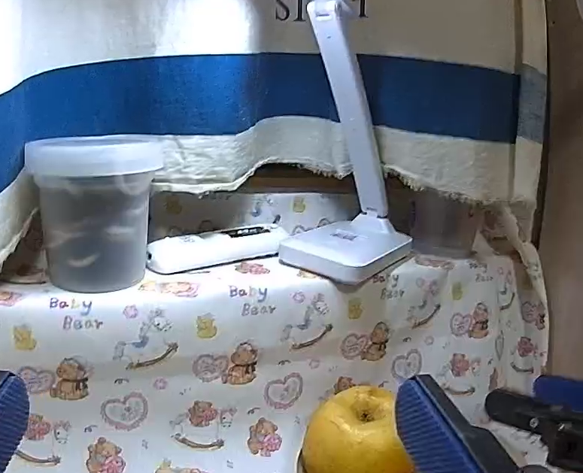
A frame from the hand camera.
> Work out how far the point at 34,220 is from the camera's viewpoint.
31.7 centimeters or so.
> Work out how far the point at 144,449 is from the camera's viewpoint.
31.9 centimeters or so.
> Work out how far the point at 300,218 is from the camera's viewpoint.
48.4 centimeters or so.
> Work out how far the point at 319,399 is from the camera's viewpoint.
39.1 centimeters or so.
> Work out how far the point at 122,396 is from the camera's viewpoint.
31.2 centimeters or so.
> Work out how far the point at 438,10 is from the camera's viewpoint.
34.4 centimeters or so.
